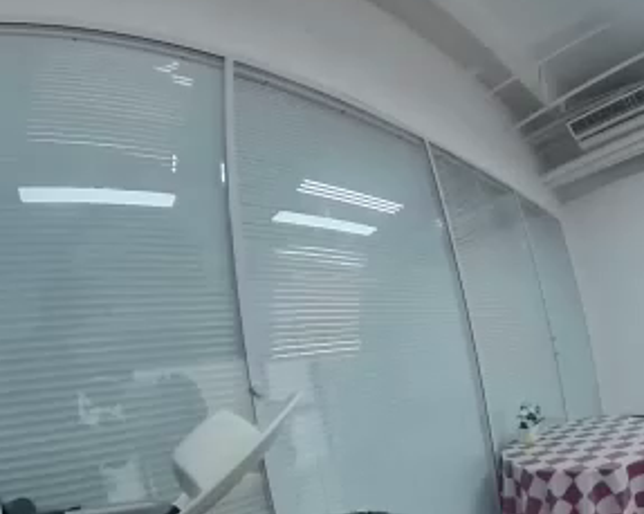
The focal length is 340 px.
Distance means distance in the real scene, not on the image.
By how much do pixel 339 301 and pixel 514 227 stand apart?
176.3cm

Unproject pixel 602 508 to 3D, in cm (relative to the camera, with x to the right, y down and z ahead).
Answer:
(92.4, 77.7, 67.3)

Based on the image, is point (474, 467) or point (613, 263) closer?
point (474, 467)

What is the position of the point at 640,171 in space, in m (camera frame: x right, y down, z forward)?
(3.074, -1.072, 2.607)

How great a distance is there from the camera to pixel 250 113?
1279 millimetres

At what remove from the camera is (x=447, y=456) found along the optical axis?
3.689 feet

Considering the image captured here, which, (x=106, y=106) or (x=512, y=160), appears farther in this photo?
(x=512, y=160)

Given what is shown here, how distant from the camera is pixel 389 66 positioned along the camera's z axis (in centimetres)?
197.0

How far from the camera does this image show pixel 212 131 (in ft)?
3.72

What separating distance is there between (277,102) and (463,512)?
185.2 centimetres

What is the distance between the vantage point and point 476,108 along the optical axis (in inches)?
101.79

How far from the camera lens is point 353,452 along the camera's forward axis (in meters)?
0.94

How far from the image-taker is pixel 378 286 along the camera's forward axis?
4.180 ft

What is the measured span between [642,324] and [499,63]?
271.4cm

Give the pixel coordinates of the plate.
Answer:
(227, 472)

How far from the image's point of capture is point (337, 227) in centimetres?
127.7

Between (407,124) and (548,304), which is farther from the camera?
(548,304)

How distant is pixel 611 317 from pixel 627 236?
0.83 meters
